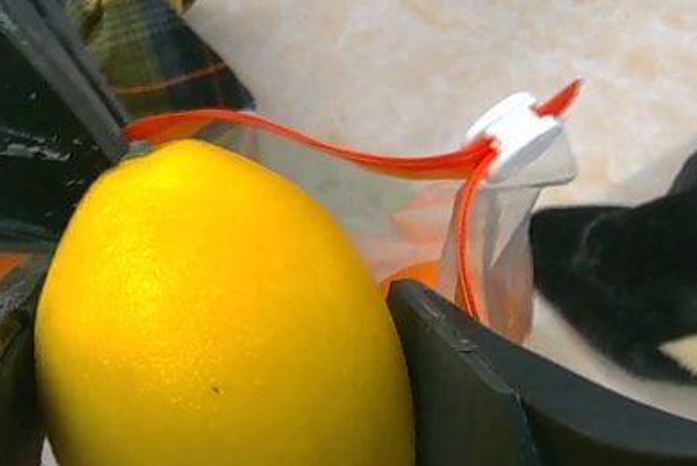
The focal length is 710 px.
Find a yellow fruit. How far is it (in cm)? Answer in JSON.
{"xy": [223, 380], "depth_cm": 9.9}
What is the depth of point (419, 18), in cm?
52.2
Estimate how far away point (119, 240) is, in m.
0.109
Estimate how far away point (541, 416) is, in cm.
8.1
